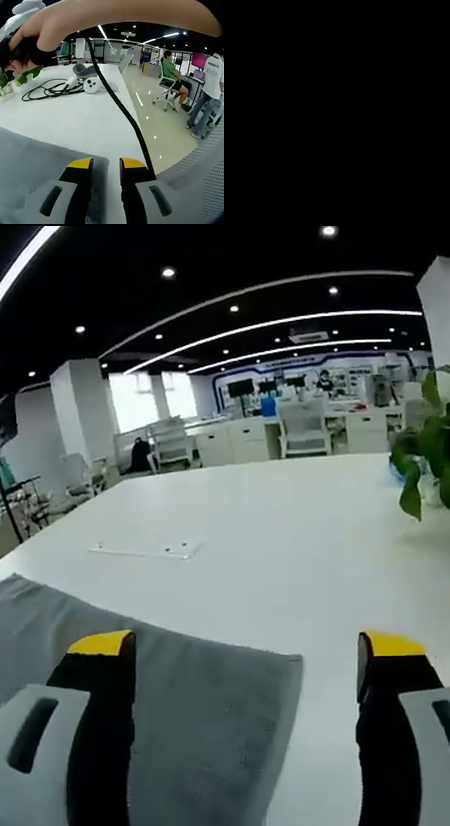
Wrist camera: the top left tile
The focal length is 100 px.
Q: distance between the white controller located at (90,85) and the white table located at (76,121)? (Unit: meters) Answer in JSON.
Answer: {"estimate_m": 0.18}
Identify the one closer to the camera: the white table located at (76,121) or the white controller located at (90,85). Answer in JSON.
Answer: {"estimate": "white table"}
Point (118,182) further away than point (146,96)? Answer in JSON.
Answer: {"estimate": false}
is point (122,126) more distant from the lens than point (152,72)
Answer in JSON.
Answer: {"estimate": false}
